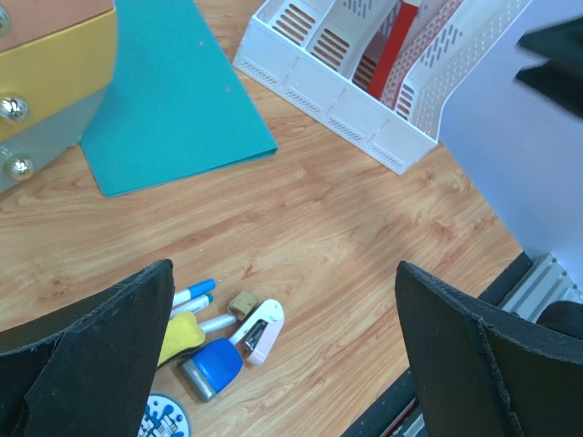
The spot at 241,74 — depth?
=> 609 mm
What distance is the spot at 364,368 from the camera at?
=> 469 mm
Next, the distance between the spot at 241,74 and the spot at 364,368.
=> 456 mm
